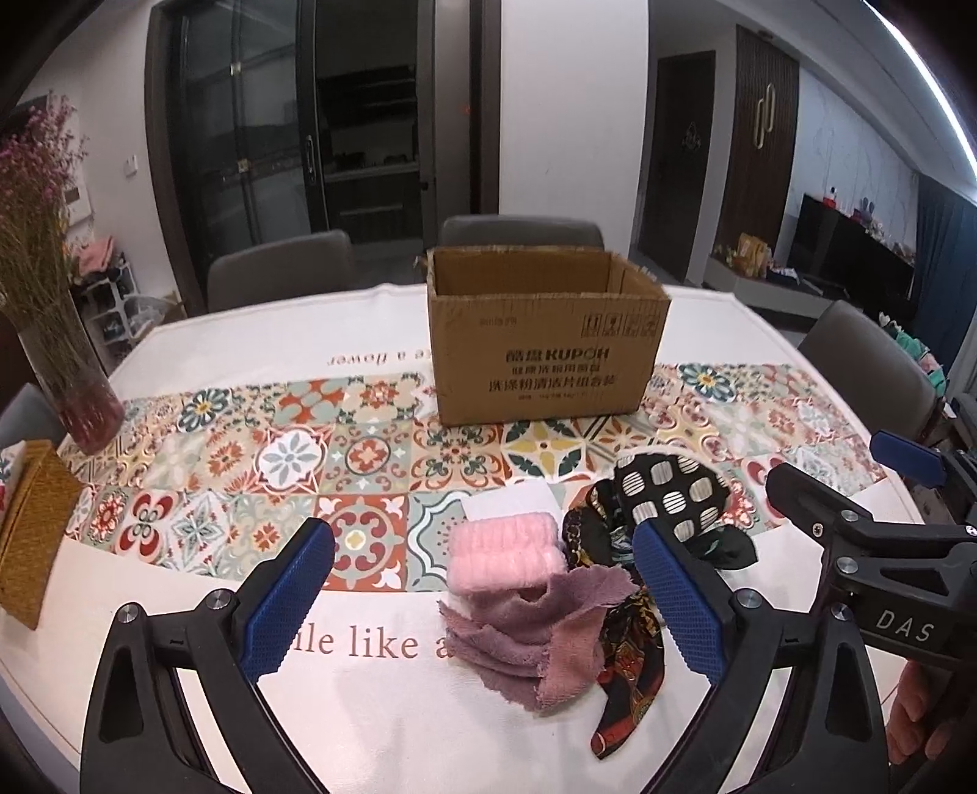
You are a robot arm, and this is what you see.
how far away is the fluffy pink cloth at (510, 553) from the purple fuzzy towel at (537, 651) Roughly 72 millimeters
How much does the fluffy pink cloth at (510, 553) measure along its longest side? Roughly 74 millimeters
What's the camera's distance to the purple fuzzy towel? Roughly 210 millimeters
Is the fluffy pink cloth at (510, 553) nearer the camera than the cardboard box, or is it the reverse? The fluffy pink cloth
